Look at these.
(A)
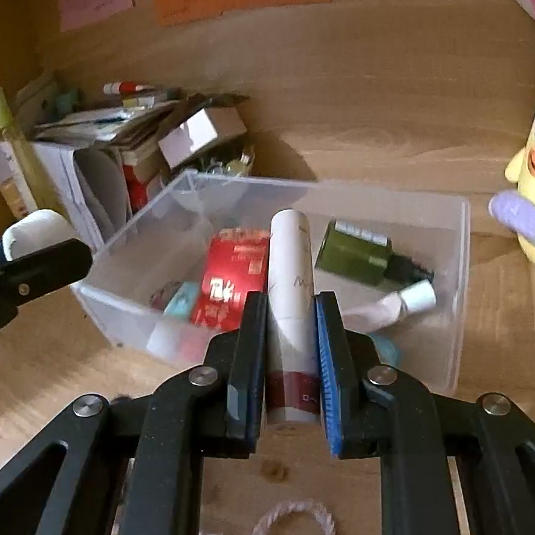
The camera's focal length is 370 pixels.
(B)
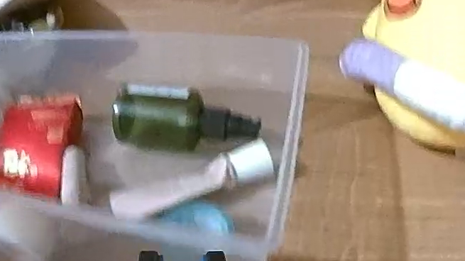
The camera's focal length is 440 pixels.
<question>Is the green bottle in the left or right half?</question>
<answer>left</answer>
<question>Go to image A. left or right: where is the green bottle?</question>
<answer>right</answer>
